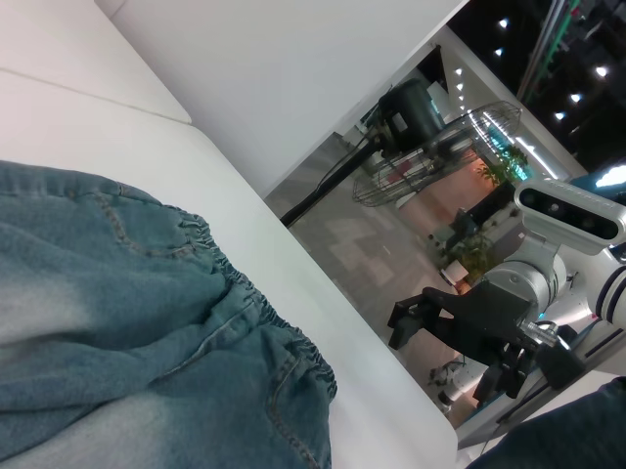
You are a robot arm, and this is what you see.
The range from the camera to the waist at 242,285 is 525 mm.
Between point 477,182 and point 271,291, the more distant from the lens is point 477,182.
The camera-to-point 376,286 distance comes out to 3476 mm.
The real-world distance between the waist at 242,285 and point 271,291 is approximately 129 mm.
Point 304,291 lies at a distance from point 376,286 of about 2775 mm.
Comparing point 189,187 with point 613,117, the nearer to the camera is point 189,187.
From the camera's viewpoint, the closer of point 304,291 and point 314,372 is point 314,372.
